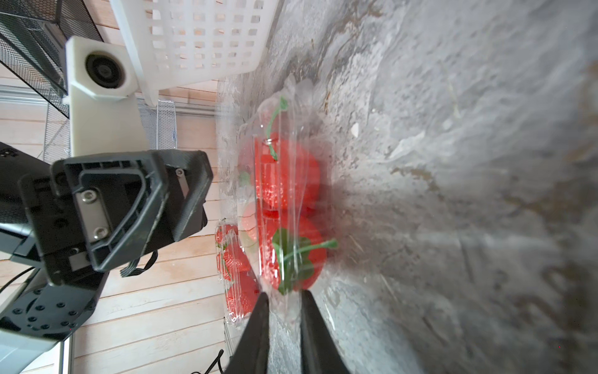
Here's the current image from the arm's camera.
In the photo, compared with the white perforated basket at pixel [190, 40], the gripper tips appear lower.
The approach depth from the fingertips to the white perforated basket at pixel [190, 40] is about 4.8 in.
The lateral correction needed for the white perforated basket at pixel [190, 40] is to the left.
